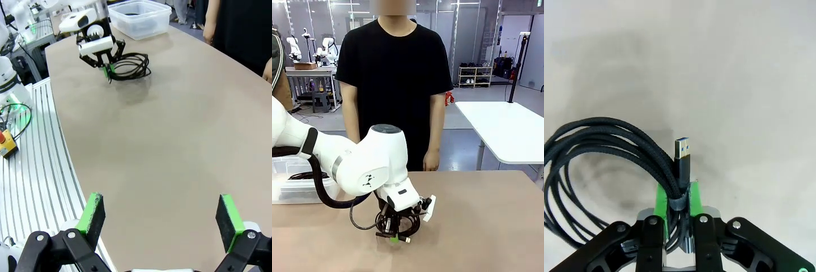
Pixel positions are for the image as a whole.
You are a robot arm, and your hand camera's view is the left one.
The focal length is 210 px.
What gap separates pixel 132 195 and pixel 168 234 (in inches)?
3.88

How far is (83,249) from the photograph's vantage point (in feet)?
0.265

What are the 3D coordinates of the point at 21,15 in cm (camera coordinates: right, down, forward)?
(-109.9, -112.1, 146.1)

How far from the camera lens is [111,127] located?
491mm

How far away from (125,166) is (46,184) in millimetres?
322

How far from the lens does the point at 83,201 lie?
21.01 inches

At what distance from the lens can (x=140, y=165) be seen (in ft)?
1.342

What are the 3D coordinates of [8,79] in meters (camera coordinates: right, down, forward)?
(-0.581, -0.257, 0.778)

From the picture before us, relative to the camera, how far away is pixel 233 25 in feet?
2.190

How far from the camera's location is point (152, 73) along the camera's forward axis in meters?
0.617

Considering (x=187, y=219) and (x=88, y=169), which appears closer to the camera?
(x=187, y=219)

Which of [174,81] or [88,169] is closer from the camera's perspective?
[88,169]

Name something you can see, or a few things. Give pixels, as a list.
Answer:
- cable [131,67]

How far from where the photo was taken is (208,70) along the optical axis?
23.30 inches

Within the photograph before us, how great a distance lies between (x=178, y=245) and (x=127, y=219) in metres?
0.100

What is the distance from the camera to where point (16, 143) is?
2.397 ft

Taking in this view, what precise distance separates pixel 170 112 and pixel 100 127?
17.5cm

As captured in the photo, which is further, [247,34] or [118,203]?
[247,34]
